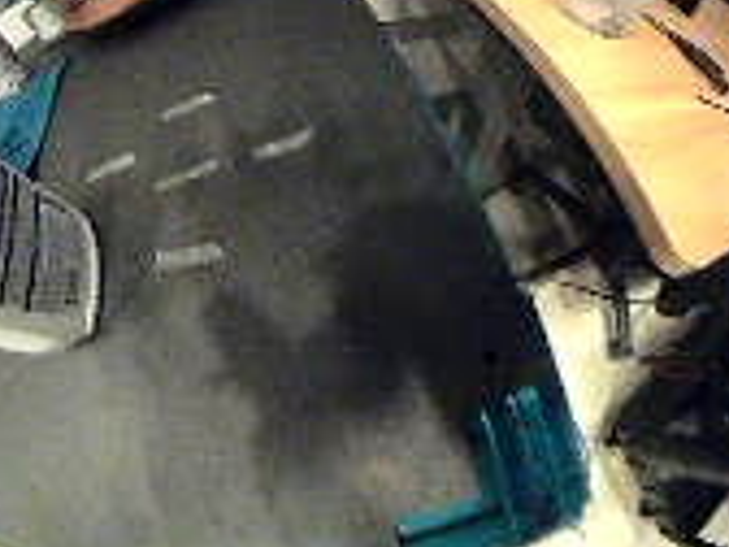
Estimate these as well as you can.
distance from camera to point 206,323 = 17.1 cm
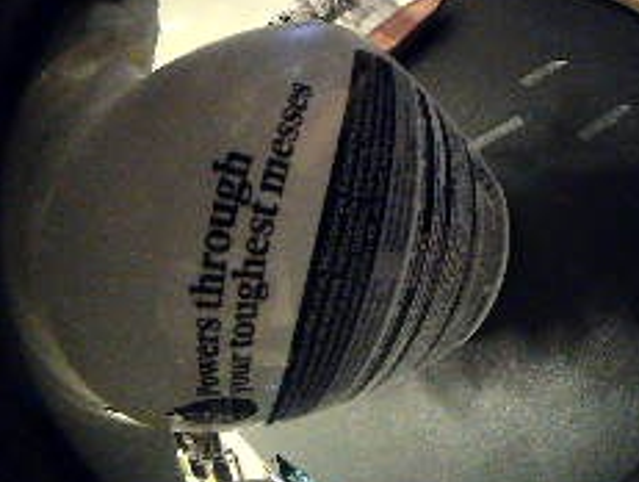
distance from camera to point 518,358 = 6.3 cm
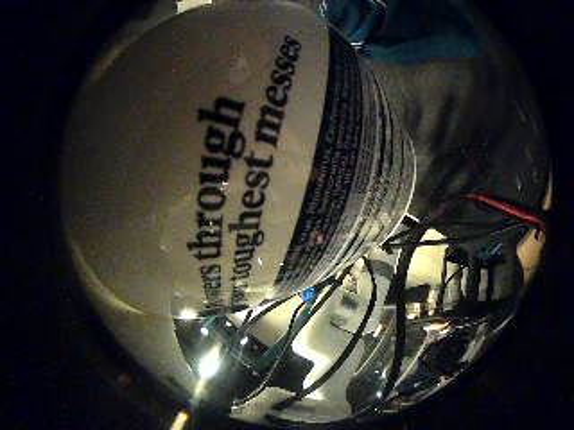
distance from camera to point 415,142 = 17.5 cm
